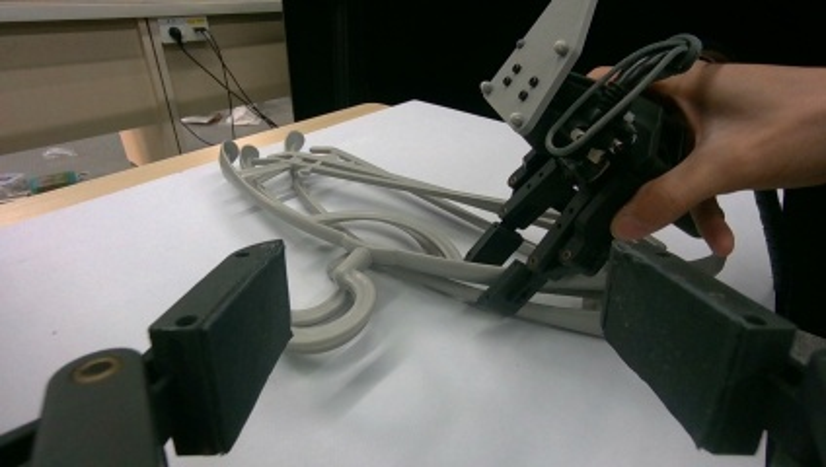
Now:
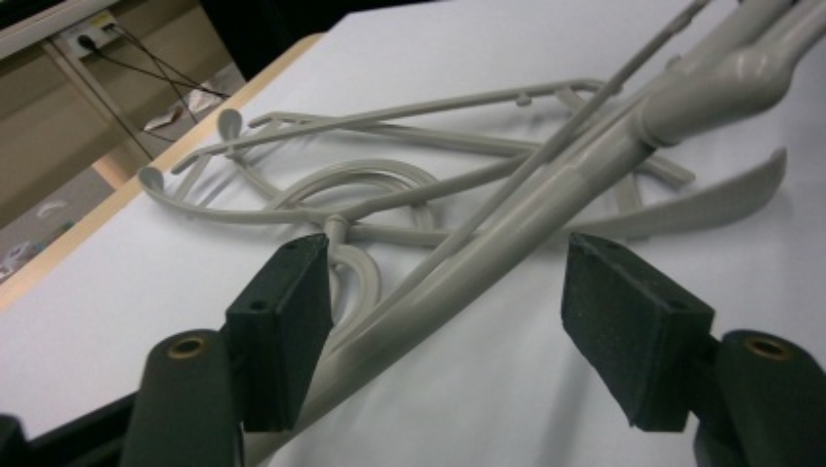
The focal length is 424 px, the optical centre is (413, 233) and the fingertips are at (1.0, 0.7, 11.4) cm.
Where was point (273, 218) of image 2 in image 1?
[316, 231]
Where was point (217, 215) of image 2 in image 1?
[275, 209]
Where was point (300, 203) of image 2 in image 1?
[338, 224]
